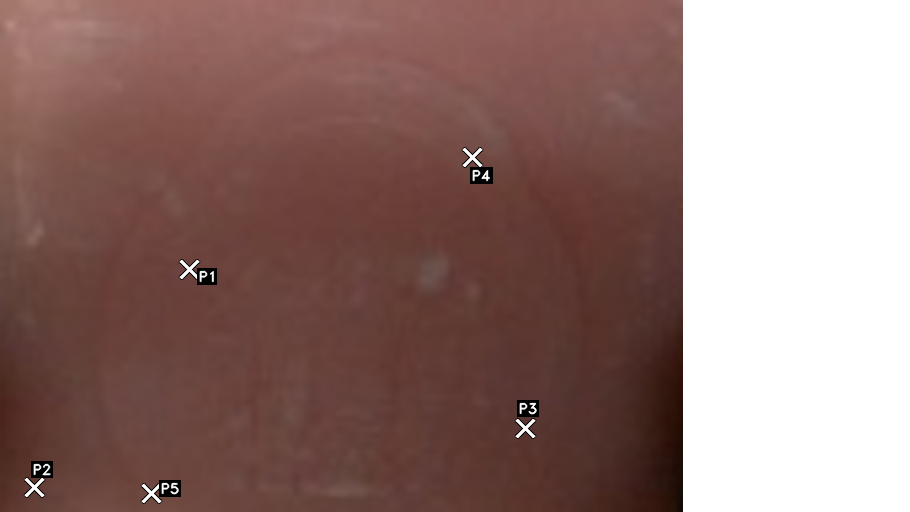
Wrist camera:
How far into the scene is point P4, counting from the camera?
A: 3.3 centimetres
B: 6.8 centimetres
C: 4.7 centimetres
B
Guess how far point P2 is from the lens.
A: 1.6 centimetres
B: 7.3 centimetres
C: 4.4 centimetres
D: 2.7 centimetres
B
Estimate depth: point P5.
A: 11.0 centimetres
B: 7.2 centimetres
B
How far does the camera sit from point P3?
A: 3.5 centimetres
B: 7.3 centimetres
B
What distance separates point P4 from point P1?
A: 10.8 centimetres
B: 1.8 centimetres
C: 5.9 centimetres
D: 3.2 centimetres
B
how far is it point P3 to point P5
2.3 centimetres
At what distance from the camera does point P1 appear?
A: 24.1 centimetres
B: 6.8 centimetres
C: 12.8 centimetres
B
